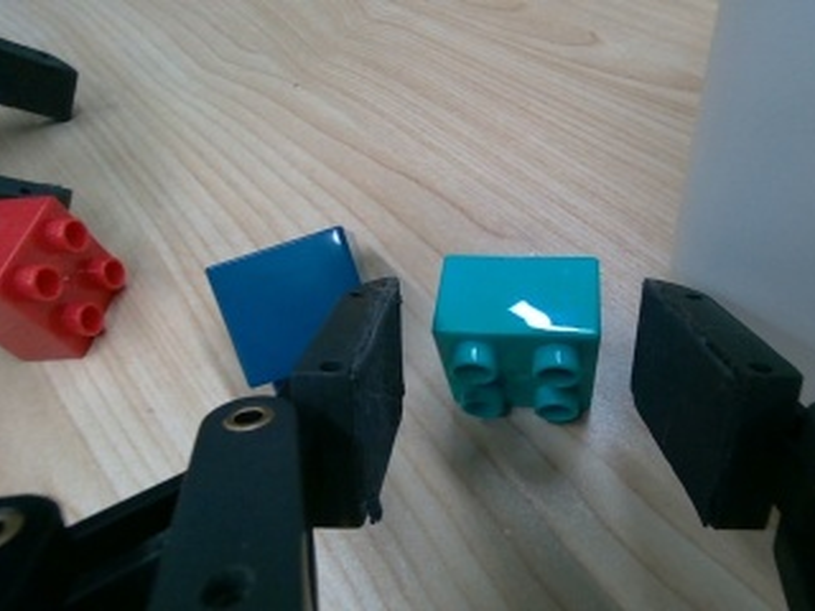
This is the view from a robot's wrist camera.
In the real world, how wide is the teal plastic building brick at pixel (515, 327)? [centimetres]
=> Around 3.0 centimetres, I'd say.
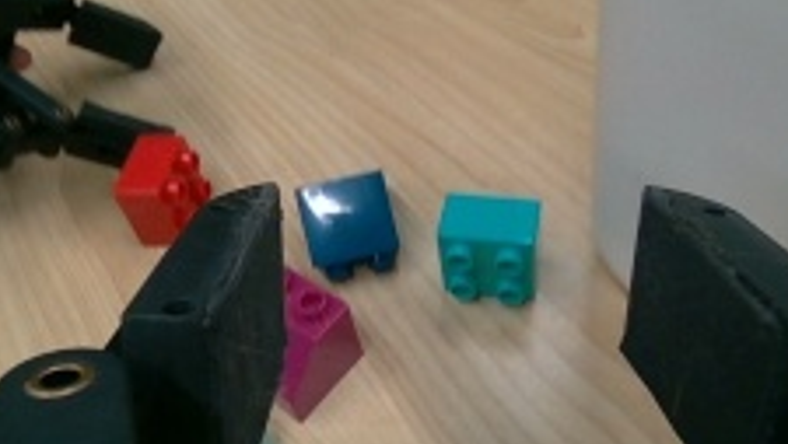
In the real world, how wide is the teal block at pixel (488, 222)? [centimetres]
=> Around 3.1 centimetres, I'd say.
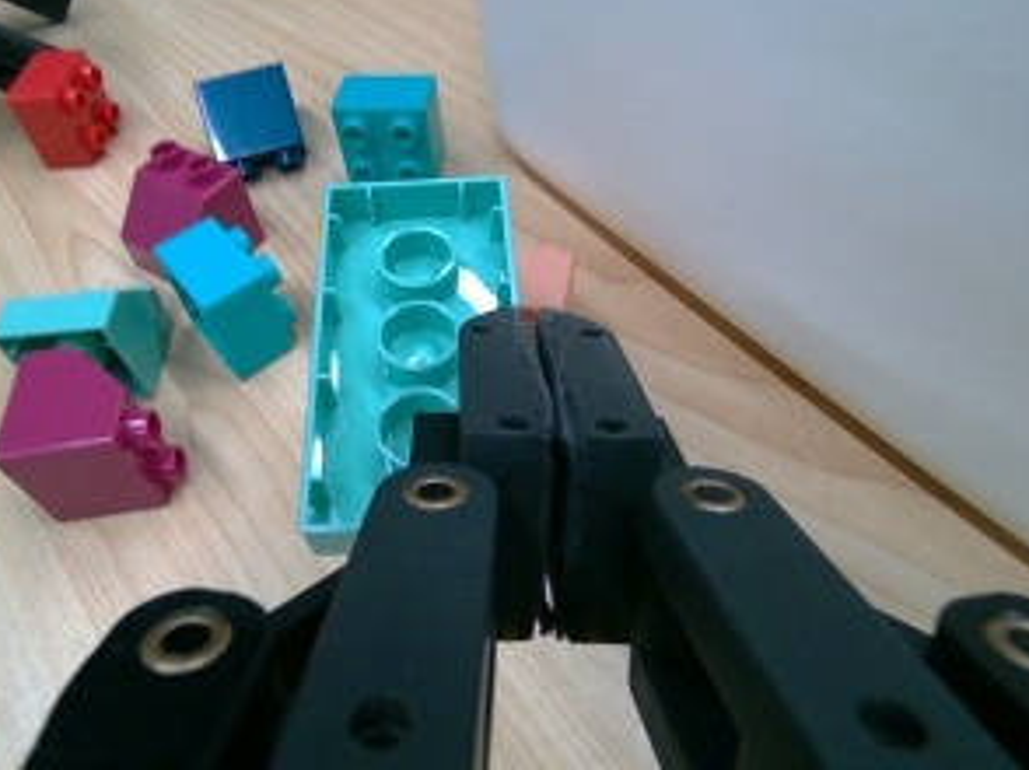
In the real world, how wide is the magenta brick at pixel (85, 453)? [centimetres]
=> Around 4.3 centimetres, I'd say.
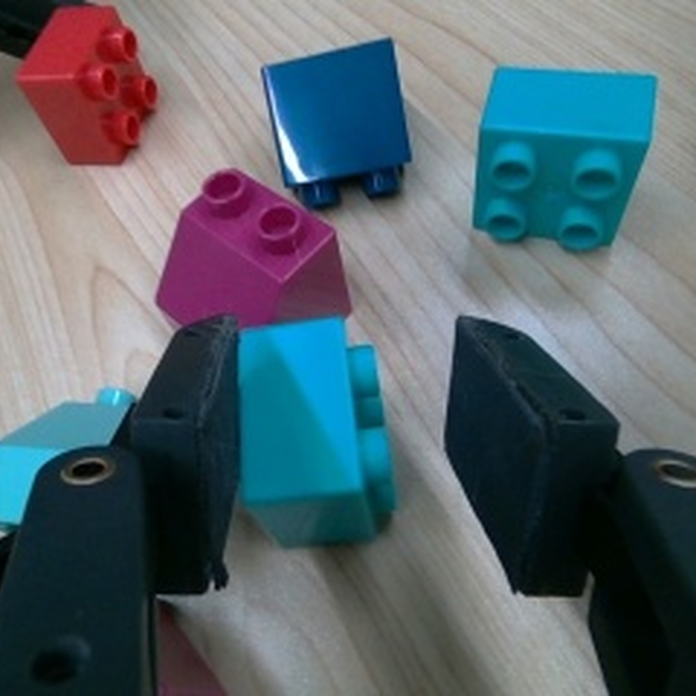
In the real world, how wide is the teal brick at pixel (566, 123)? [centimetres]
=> Around 3.0 centimetres, I'd say.
